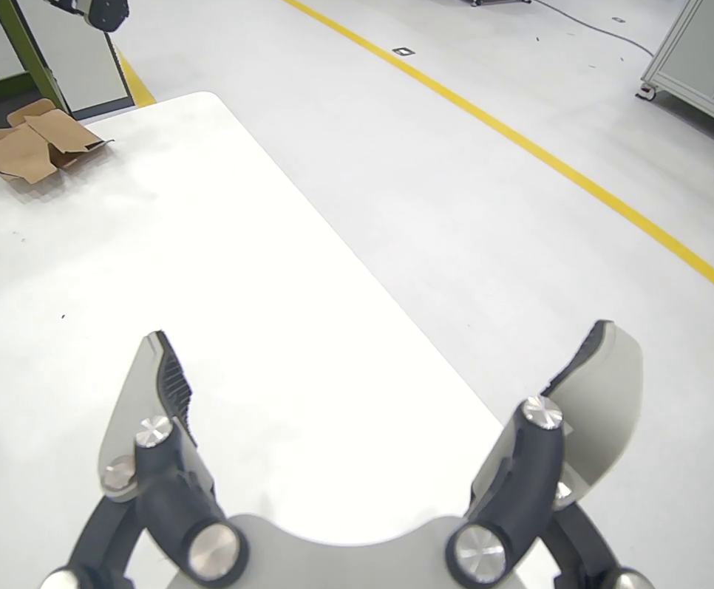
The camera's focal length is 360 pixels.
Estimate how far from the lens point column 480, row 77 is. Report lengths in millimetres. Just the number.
2145
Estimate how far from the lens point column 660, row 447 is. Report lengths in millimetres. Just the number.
927
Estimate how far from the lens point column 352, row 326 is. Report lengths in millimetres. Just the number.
387
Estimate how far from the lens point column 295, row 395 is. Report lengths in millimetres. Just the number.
342
